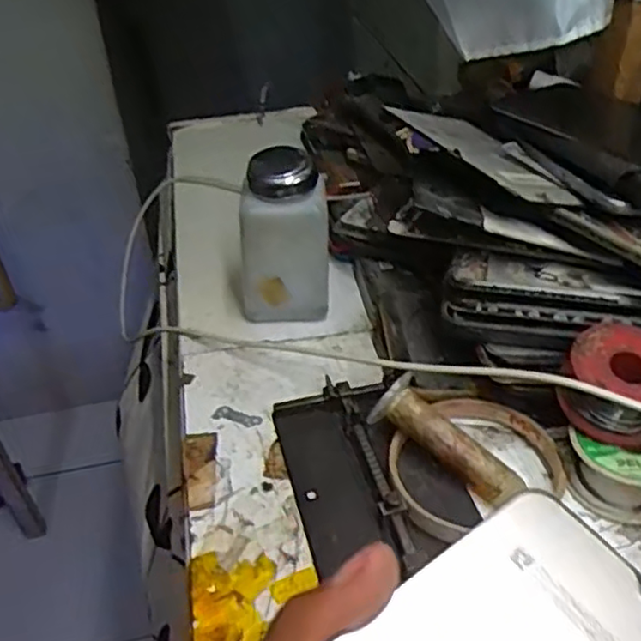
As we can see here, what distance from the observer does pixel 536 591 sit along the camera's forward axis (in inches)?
6.05

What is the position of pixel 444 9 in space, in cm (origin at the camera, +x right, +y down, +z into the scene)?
(7.0, -17.6, 38.3)

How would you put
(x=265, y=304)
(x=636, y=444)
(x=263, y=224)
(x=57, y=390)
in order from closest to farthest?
1. (x=636, y=444)
2. (x=263, y=224)
3. (x=265, y=304)
4. (x=57, y=390)

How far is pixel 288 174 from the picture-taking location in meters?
0.388

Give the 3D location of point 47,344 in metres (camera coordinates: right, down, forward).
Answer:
(-0.656, 0.057, 1.660)

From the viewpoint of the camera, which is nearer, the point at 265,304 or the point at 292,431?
the point at 292,431

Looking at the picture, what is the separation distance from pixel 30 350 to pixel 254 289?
4.509 ft

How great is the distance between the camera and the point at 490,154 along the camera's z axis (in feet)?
1.280

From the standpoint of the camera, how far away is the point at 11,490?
133.1cm

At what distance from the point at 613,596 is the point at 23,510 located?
1399 mm

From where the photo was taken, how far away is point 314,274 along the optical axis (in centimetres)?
41.8

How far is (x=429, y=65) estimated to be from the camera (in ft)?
2.517

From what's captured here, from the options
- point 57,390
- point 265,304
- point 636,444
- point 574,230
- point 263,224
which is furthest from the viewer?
point 57,390

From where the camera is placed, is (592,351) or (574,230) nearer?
(592,351)

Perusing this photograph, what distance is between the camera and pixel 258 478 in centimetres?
34.3

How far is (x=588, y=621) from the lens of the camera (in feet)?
0.490

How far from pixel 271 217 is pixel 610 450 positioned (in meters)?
0.213

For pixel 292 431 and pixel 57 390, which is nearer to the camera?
pixel 292 431

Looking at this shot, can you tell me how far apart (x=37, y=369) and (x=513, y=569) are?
1.651m

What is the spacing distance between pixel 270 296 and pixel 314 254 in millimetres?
44

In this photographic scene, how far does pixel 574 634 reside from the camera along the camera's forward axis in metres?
0.148

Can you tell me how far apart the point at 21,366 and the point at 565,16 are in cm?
155.3

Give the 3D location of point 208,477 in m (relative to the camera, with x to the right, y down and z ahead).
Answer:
(-0.056, 0.078, 0.343)
